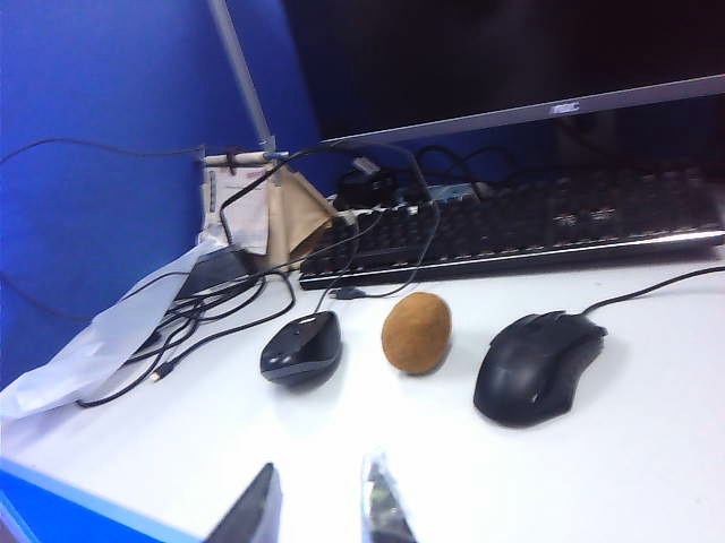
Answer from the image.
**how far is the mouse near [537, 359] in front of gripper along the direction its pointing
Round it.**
~21 cm

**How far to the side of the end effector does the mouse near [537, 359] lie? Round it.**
12 cm to the right

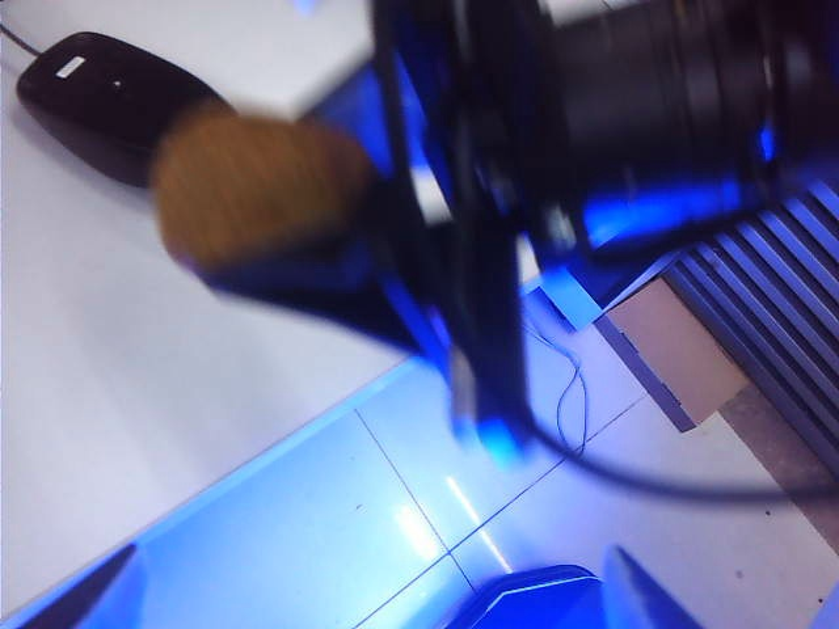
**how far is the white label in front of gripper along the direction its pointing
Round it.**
~24 cm

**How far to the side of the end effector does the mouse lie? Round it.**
14 cm to the left

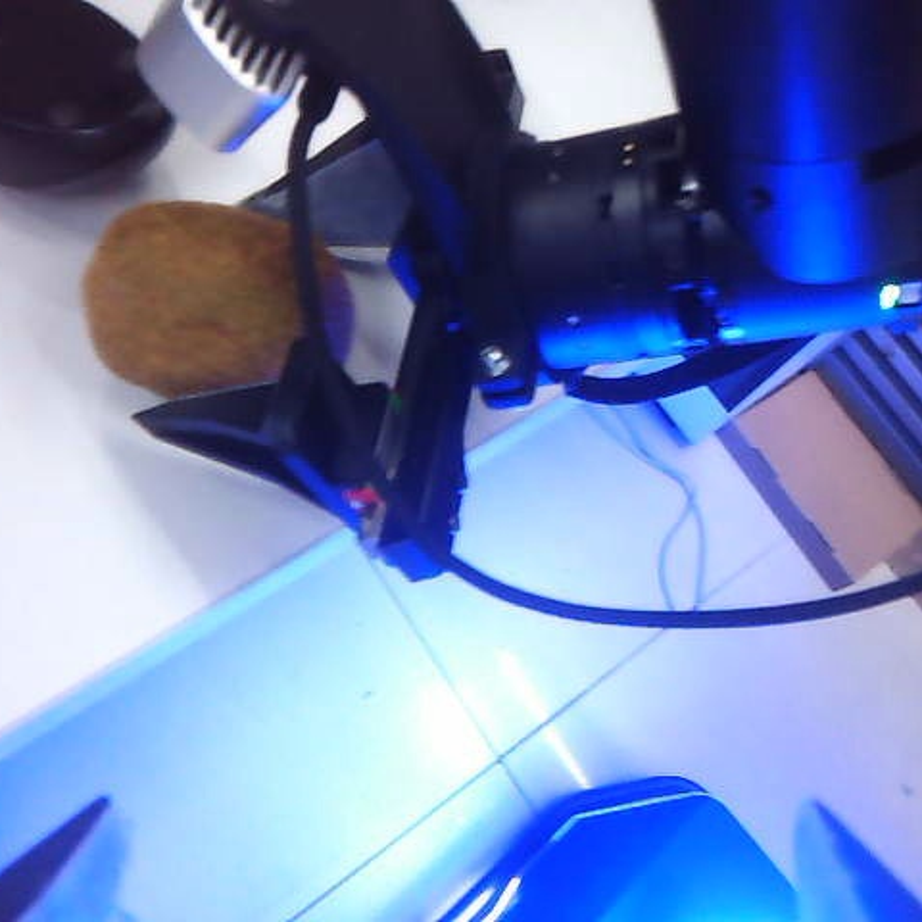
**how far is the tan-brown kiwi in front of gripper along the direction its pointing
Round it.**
~16 cm

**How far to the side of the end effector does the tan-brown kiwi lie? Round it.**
8 cm to the left

